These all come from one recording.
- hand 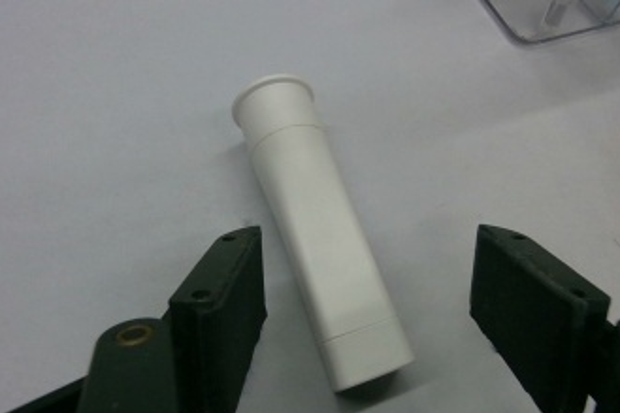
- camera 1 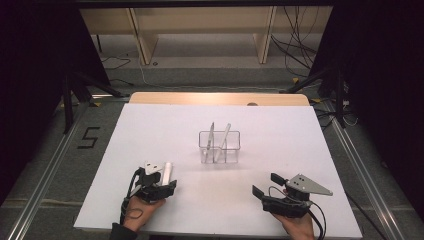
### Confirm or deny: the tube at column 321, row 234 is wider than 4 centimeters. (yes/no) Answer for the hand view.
No

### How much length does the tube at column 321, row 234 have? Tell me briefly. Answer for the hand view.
8.8 centimeters or so.

